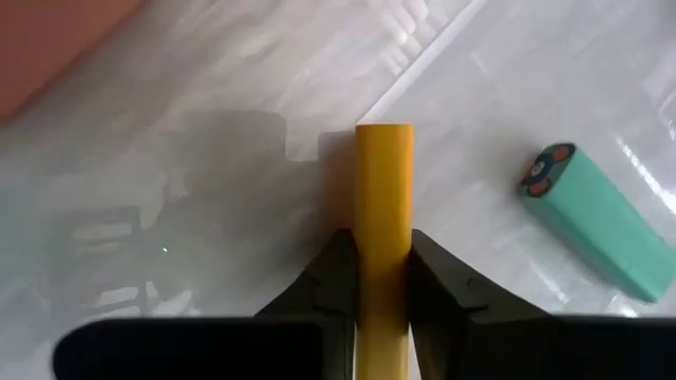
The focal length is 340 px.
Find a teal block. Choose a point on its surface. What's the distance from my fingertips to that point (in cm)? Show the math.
Where the fingertips would meet: at (371, 248), depth ≈ 10.9 cm
Teal block: at (592, 221), depth ≈ 12.2 cm
Ahead = object depth - fingertip depth = 12.2 - 10.9 = 1.3 cm
Right of the fingertips ≈ 8.1 cm
Down from the fingertips ≈ -0.7 cm
Total distance = √(ahead² + right² + down²) = √(1.3² + 8.1² + (-0.7)²) = 8.2 cm
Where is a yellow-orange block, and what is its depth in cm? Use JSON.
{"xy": [382, 201], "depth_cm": 8.6}
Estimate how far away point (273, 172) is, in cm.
10.4
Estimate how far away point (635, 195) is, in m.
0.15
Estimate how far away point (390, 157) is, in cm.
8.5
